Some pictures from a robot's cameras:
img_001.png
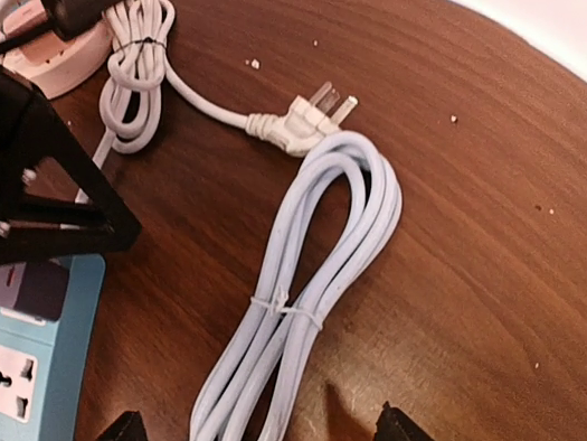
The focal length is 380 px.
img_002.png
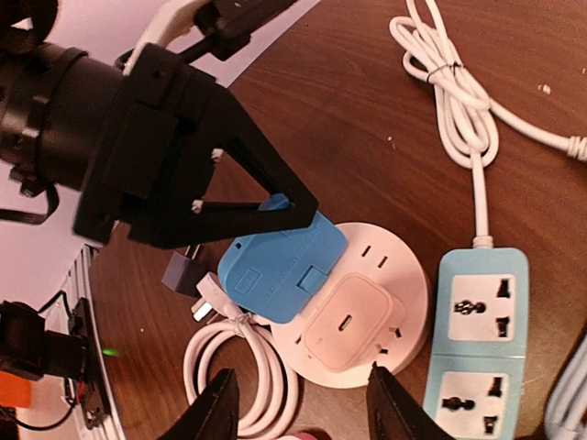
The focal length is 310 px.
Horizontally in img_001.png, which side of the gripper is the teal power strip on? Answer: Left
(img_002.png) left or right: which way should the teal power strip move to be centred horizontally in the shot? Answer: Left
